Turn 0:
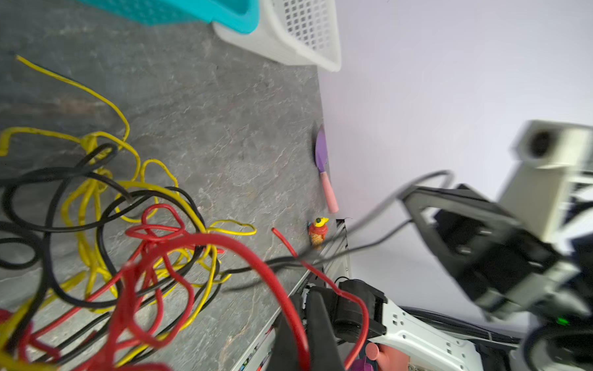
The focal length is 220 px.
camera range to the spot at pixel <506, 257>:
6.7 inches.
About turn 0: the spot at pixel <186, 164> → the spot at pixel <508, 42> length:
26.5 inches.
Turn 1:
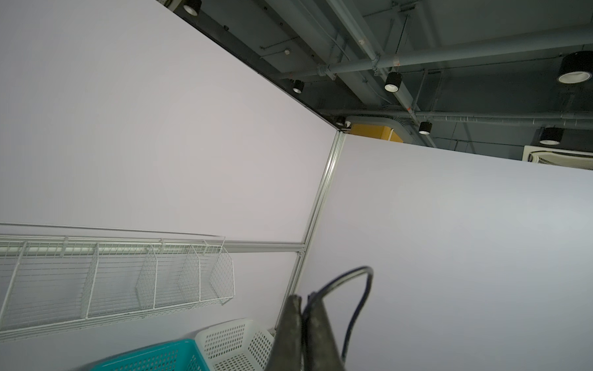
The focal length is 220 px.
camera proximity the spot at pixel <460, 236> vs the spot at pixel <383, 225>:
The spot at pixel <460, 236>.
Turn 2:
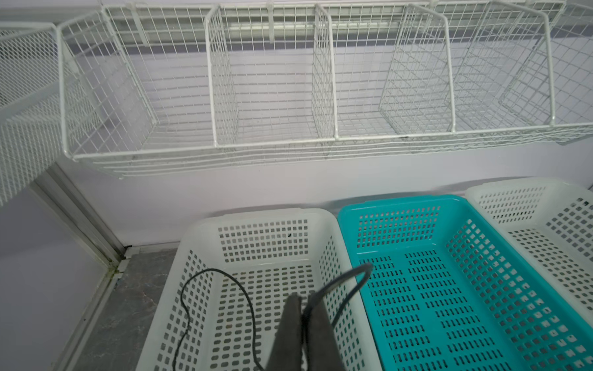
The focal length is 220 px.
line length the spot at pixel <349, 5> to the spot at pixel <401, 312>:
17.0 inches.
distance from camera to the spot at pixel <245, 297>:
15.7 inches.
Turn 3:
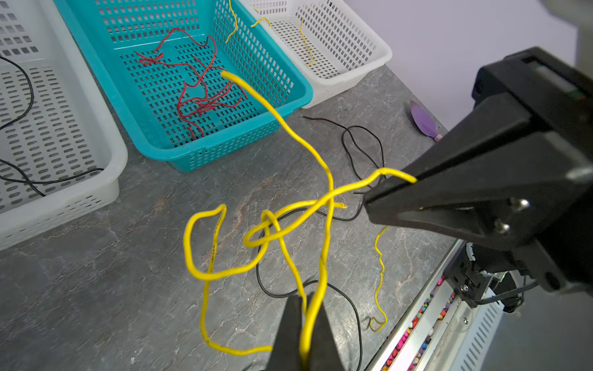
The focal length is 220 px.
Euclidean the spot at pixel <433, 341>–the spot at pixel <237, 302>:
12.5 inches.
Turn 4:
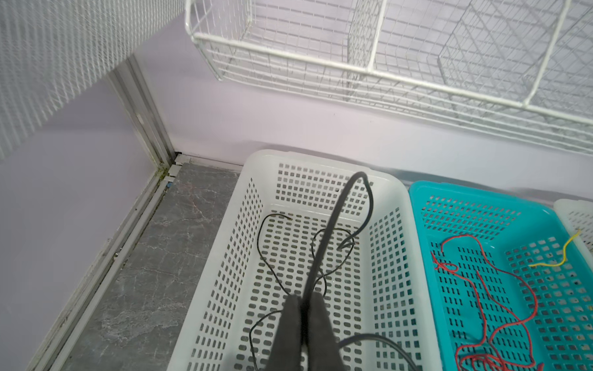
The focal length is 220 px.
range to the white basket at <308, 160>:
14.5 inches.
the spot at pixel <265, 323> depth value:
12.5 inches.
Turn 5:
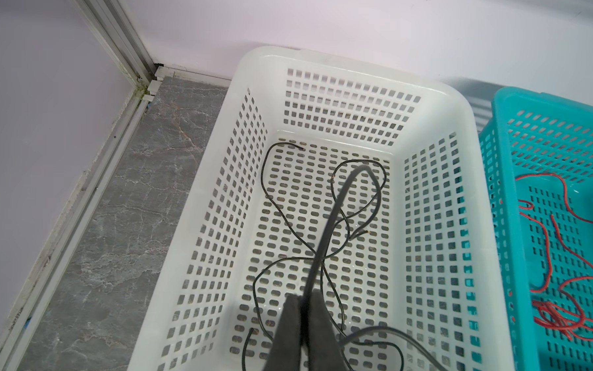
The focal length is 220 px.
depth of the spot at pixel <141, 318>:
9.7 inches.
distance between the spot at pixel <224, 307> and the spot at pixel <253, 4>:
13.2 inches.
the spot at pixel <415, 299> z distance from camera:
9.4 inches.
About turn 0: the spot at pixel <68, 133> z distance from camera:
6.5 inches.
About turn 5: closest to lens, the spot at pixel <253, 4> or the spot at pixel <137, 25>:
The spot at pixel <253, 4>.
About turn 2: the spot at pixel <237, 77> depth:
12.5 inches.
